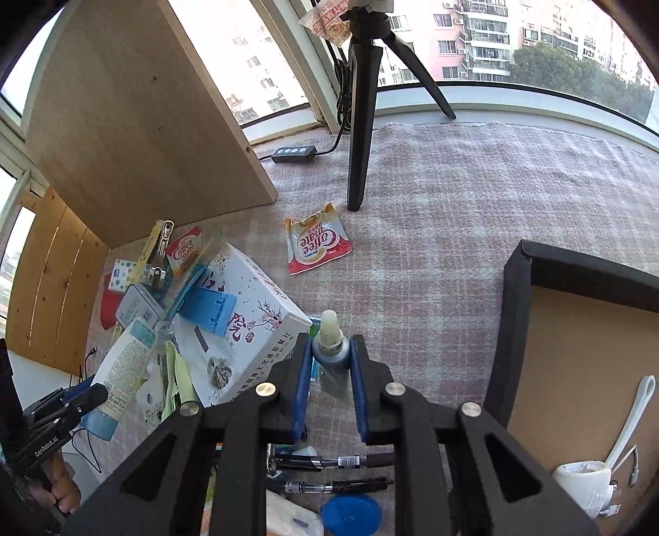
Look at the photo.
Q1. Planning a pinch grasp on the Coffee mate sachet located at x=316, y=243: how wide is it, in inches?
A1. 2.2 inches

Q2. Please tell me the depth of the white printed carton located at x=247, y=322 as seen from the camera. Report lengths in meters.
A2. 0.188 meters

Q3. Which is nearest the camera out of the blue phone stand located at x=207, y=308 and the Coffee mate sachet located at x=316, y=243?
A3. The blue phone stand

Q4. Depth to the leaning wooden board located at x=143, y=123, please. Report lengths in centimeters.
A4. 19.5 centimeters

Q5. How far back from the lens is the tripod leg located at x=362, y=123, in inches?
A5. 7.2 inches

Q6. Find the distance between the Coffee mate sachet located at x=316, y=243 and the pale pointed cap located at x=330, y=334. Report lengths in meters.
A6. 0.152 meters

